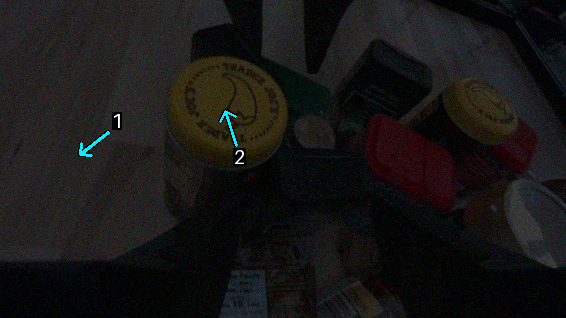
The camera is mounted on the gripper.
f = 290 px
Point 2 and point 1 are 13 centimetres apart.
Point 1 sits 19 centimetres from the camera.
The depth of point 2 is 11 centimetres.
